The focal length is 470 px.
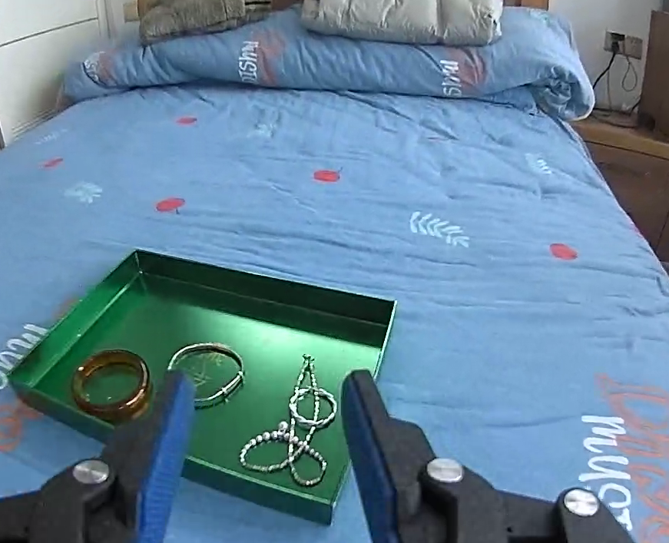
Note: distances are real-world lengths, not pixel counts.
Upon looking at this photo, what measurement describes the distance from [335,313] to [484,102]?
3.040ft

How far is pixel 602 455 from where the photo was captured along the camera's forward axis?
33.4 centimetres

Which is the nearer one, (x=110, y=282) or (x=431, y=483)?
(x=431, y=483)

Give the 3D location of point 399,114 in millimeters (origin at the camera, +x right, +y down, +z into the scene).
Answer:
(158, -360, 1047)

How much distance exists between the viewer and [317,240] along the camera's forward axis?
0.60 meters

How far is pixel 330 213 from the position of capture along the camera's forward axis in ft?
2.14

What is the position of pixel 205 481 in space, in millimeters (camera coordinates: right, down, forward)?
(-89, 153, 307)

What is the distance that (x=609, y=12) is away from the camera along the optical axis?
1.33 m

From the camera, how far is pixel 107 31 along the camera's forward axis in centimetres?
169.9

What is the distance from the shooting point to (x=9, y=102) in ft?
4.12

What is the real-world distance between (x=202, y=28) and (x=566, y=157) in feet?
3.37

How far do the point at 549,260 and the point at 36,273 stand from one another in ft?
2.18

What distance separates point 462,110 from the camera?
3.615 feet

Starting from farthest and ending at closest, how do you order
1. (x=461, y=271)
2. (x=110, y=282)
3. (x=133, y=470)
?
(x=461, y=271), (x=110, y=282), (x=133, y=470)

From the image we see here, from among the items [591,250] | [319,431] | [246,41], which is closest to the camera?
[319,431]

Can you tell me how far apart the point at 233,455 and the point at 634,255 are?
2.002ft

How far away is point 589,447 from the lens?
34.1cm

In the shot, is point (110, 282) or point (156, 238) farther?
point (156, 238)

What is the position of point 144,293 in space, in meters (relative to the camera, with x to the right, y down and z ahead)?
(-0.208, 0.025, 0.489)

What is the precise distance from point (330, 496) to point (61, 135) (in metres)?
1.05

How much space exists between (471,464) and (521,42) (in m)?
1.15

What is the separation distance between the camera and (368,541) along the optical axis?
285 millimetres
